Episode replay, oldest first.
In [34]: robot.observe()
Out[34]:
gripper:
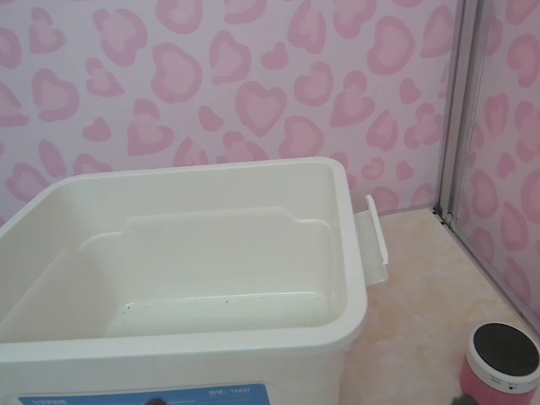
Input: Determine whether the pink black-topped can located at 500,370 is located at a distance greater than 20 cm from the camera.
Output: yes
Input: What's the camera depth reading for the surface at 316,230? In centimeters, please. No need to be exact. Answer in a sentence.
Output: The depth is 42 cm.
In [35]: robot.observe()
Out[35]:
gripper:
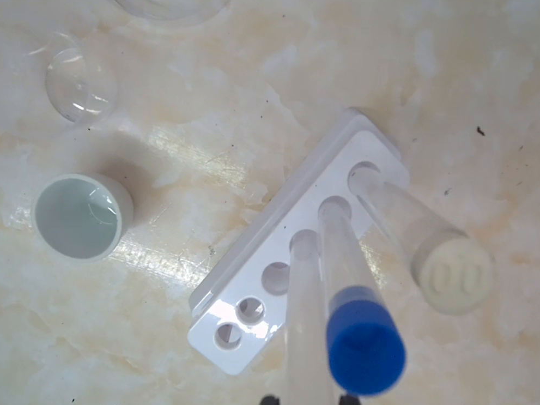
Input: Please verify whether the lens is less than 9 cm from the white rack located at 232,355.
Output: no
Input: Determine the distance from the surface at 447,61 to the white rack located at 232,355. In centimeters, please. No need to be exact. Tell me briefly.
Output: Roughly 20 cm in a straight line.
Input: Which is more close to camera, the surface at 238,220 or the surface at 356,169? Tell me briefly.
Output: Going with the surface at 356,169.
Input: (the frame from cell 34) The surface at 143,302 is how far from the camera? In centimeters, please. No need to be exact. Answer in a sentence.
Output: It's about 50 cm away.
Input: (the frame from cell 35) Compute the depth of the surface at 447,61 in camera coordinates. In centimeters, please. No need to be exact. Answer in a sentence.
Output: It's about 21 cm away.
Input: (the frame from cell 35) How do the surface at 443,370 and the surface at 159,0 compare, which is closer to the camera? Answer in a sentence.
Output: Pretty sure it's the surface at 159,0.
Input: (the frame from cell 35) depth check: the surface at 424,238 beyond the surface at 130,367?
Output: no
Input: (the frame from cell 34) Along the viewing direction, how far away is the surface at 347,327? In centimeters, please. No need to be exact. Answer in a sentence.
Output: I'd estimate 21 cm.
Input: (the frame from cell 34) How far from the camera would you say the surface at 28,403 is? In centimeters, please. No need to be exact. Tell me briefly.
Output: Roughly 28 cm.
